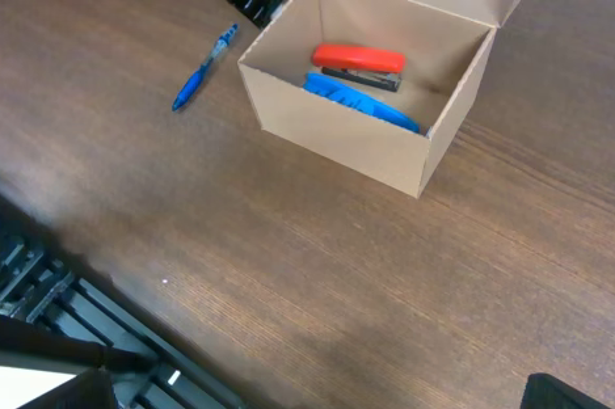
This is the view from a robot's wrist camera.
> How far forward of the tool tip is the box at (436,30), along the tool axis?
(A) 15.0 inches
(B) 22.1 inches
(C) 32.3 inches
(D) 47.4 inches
A
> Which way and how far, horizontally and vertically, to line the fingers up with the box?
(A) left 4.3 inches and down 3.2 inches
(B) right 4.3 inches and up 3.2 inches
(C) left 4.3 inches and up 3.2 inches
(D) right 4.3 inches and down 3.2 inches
B
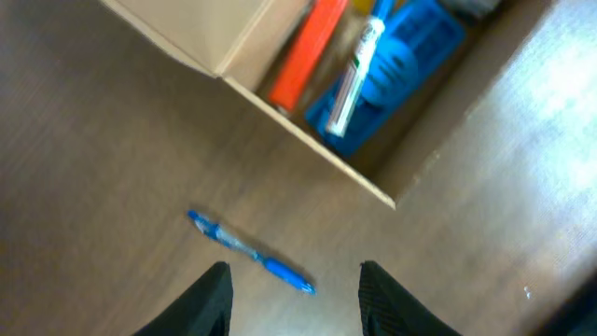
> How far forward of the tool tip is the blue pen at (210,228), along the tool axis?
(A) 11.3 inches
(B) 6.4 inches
B
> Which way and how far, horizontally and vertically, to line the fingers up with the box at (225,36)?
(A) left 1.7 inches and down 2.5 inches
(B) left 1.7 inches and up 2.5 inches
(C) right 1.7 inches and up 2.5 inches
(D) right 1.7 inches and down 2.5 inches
B
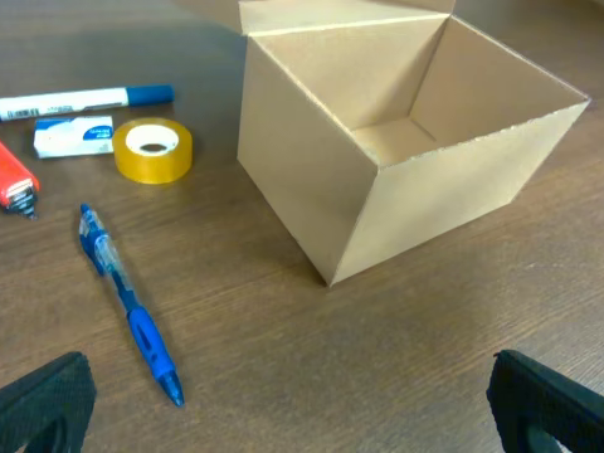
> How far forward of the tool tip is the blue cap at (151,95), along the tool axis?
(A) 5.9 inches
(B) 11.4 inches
B
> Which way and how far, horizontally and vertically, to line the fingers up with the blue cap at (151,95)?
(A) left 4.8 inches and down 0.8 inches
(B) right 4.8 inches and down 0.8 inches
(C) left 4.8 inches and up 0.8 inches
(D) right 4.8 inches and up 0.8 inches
C
